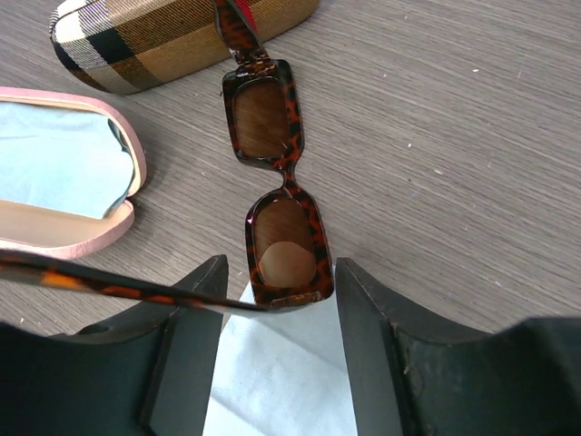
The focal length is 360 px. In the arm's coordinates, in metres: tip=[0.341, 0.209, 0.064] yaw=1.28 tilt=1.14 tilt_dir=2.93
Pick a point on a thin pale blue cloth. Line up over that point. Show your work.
Thin pale blue cloth: pixel (281, 381)
Where the gripper would land: (295, 276)
Error right in the picture ≈ -0.008 m
Error up in the picture ≈ -0.054 m
Picture right, in the arm's axes = (cos(yaw), sin(yaw)) = (cos(1.28), sin(1.28)) = (0.287, 0.958)
Picture up, in the arm's axes = (-sin(yaw), cos(yaw)) = (-0.958, 0.287)
Move = error right * picture right + error up * picture up = -0.008 * (0.287, 0.958) + (-0.054) * (-0.958, 0.287) = (0.049, -0.023) m
New position = tip + move = (0.341, 0.209) + (0.049, -0.023) = (0.390, 0.186) m
Distance to move = sqrt(0.049^2 + (-0.023)^2) = 0.054 m
Lined up before moving (within 0.02 m)? 0.054 >= 0.02, so no
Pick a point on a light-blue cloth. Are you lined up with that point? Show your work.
Light-blue cloth: pixel (65, 163)
Where the gripper would land: (295, 276)
Error right in the picture ≈ -0.143 m
Error up in the picture ≈ 0.072 m
Picture right, in the arm's axes = (cos(yaw), sin(yaw)) = (cos(1.28), sin(1.28)) = (0.287, 0.958)
Picture up, in the arm's axes = (-sin(yaw), cos(yaw)) = (-0.958, 0.287)
Move = error right * picture right + error up * picture up = -0.143 * (0.287, 0.958) + 0.072 * (-0.958, 0.287) = (-0.110, -0.116) m
New position = tip + move = (0.341, 0.209) + (-0.110, -0.116) = (0.231, 0.093) m
Distance to move = sqrt((-0.110)^2 + (-0.116)^2) = 0.160 m
Lined up (within 0.02 m)? 0.160 >= 0.02, so no
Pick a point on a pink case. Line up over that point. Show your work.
Pink case: pixel (33, 229)
Where the gripper would land: (295, 276)
Error right in the picture ≈ -0.142 m
Error up in the picture ≈ 0.025 m
Picture right, in the arm's axes = (cos(yaw), sin(yaw)) = (cos(1.28), sin(1.28)) = (0.287, 0.958)
Picture up, in the arm's axes = (-sin(yaw), cos(yaw)) = (-0.958, 0.287)
Move = error right * picture right + error up * picture up = -0.142 * (0.287, 0.958) + 0.025 * (-0.958, 0.287) = (-0.065, -0.129) m
New position = tip + move = (0.341, 0.209) + (-0.065, -0.129) = (0.276, 0.080) m
Distance to move = sqrt((-0.065)^2 + (-0.129)^2) = 0.144 m
Lined up before moving (within 0.02 m)? 0.144 >= 0.02, so no
